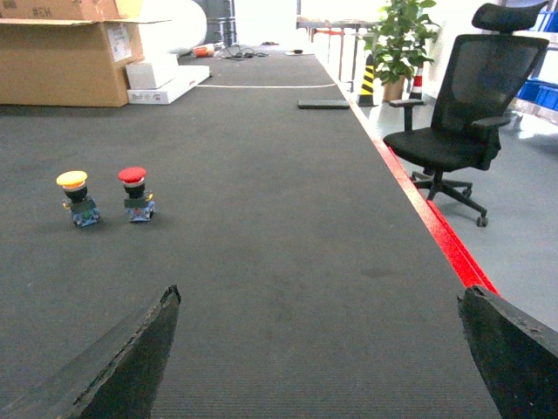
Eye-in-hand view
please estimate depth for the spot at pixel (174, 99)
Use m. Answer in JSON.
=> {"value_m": 1.206}
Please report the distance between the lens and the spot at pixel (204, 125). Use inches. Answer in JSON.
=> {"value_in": 38.4}
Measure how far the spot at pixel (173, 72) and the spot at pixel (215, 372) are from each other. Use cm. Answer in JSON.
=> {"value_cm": 123.9}
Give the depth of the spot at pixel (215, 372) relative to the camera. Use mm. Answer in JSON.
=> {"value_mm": 319}
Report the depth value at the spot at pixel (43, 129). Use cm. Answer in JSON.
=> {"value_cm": 93.2}
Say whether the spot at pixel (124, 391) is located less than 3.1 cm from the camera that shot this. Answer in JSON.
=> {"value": false}
